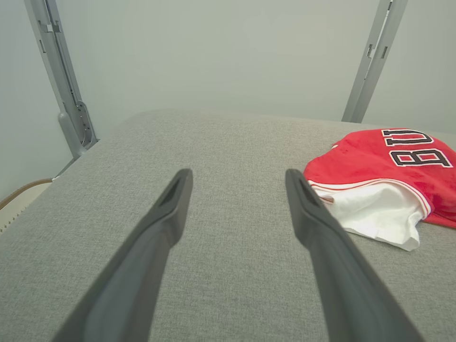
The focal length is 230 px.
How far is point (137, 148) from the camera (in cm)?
38.2
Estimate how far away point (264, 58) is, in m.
0.736
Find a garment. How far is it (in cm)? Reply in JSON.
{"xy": [390, 179], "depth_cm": 26.6}
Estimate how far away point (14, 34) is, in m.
0.548
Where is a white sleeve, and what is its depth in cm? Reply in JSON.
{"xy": [375, 208], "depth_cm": 26.4}
